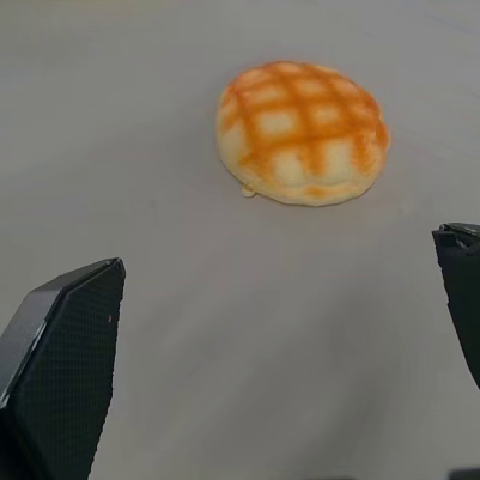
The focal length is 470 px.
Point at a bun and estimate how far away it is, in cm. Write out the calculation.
Pixel: (303, 131)
Edge pixels: (216, 133), (389, 133)
Size in pixels = 389 - 216 = 173 px
Physical size ≈ 8.5 cm
Depth = focal length · physical size / size in pixels = 470 · 8.5 / 173 = 23.1 cm
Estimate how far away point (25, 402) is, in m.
0.06
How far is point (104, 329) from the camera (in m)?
0.09
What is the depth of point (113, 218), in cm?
19.9
